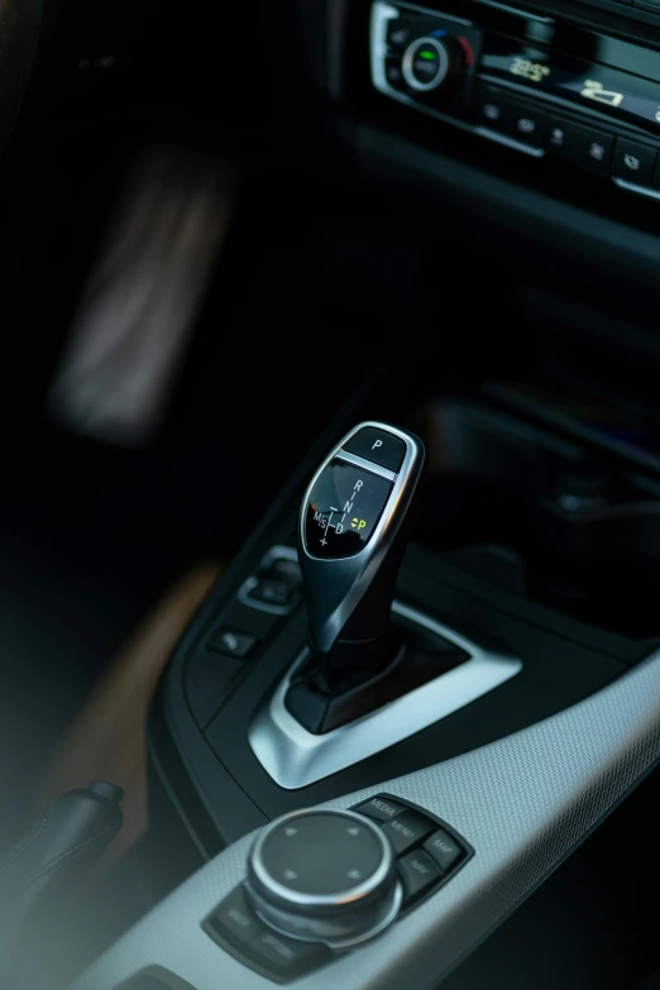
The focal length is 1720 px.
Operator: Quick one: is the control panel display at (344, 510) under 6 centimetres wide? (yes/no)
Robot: yes
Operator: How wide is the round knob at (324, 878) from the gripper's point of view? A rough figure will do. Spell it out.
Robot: five centimetres
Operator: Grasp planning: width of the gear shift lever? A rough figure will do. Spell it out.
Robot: four centimetres
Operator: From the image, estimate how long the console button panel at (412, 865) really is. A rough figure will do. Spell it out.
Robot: nine centimetres
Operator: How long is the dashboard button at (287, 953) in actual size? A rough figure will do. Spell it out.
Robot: three centimetres
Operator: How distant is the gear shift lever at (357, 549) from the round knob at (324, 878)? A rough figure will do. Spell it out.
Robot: fourteen centimetres
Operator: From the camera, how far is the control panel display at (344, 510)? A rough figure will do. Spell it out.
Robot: sixty-seven centimetres
